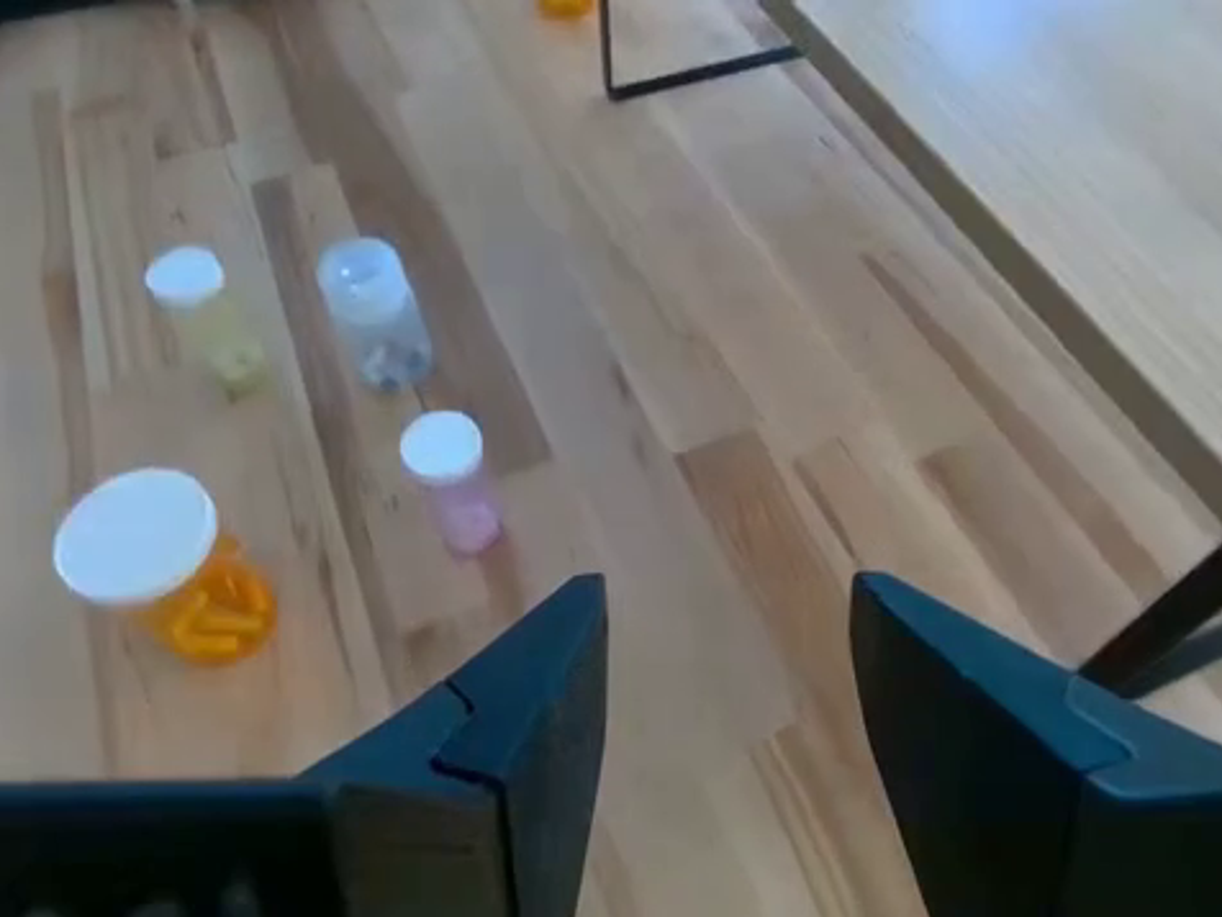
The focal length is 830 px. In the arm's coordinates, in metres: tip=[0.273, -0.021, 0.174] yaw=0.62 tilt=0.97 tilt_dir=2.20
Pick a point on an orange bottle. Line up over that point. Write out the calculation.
Orange bottle: pixel (163, 571)
Where the gripper would land: (706, 864)
Offset right in the image ≈ -0.161 m
Offset up in the image ≈ 0.067 m
Image right, in the arm's axes = (cos(yaw), sin(yaw)) = (cos(0.62), sin(0.62)) = (0.814, 0.581)
Image up, in the arm's axes = (-sin(yaw), cos(yaw)) = (-0.581, 0.814)
Move = offset right × image right + offset up × image up = -0.161 × (0.814, 0.581) + 0.067 × (-0.581, 0.814) = (-0.170, -0.039) m
Goal = tip + move = (0.273, -0.021) + (-0.170, -0.039) = (0.103, -0.060) m
Distance to move = √((-0.170)² + (-0.039)²) = 0.174 m
Lined up already (within 0.02 m)? 0.174 ≥ 0.02, so no
